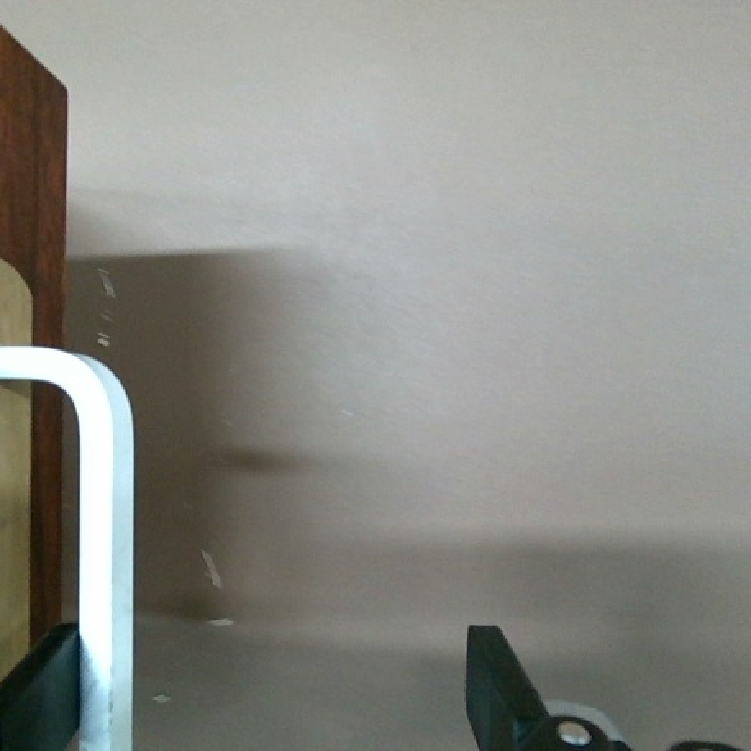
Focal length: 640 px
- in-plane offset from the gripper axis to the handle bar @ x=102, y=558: Left: 3.8 cm; up: 2.9 cm
